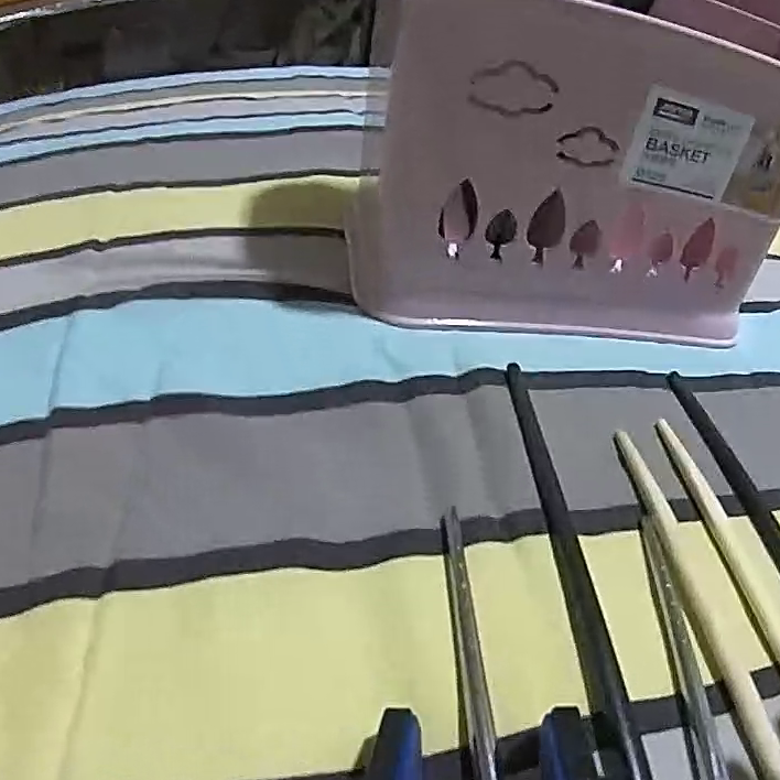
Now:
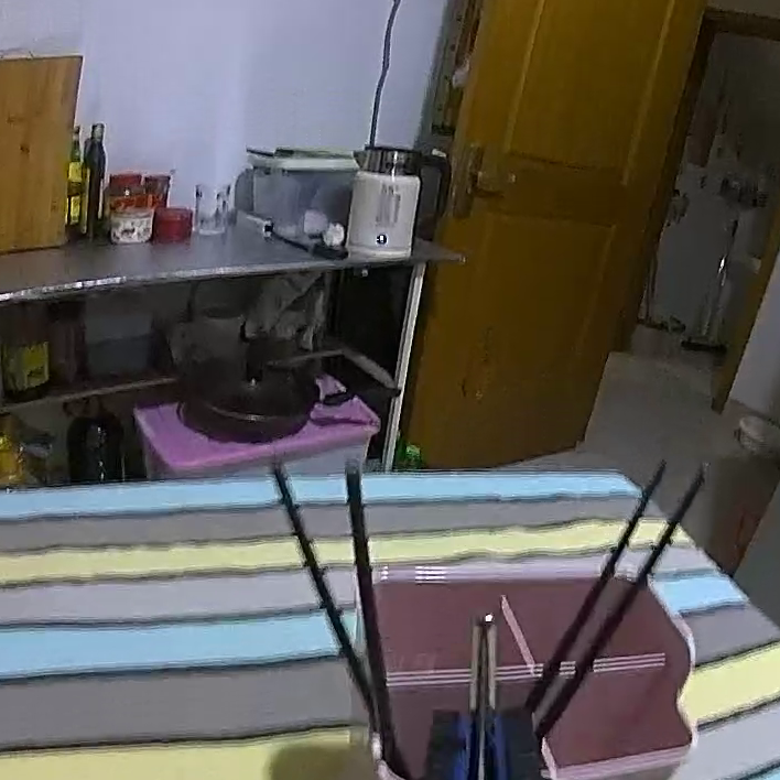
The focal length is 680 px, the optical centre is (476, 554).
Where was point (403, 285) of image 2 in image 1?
hidden
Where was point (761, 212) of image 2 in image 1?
out of view
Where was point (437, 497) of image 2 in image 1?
hidden
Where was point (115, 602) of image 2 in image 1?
[95, 123]
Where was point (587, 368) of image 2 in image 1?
hidden
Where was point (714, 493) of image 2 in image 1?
hidden
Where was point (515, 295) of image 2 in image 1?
hidden
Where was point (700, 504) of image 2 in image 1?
hidden
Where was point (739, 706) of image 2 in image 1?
out of view
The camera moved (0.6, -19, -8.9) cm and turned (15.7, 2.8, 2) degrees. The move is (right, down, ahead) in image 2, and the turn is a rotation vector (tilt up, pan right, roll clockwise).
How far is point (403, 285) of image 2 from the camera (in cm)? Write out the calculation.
In image 1: hidden, so can't triangulate
Depth by eye ≈ 146.9 cm
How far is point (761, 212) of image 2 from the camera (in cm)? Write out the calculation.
In image 1: out of view, so can't triangulate
Depth by eye ≈ 347.4 cm
